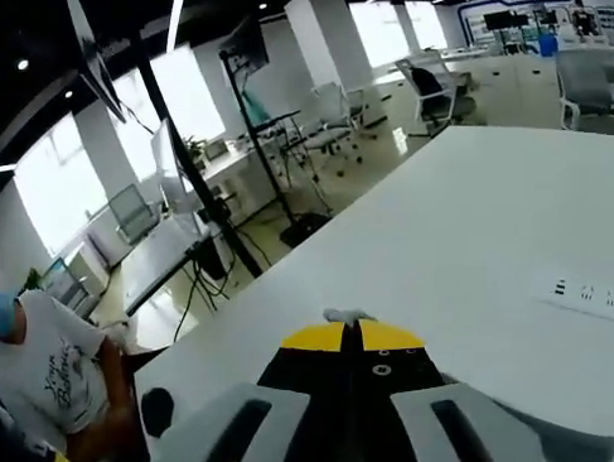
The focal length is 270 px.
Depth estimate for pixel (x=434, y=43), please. 460.8 cm
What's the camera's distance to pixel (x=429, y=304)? 32.8 cm
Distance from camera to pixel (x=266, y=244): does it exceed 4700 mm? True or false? False
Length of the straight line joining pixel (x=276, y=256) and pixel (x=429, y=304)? 180.2 cm
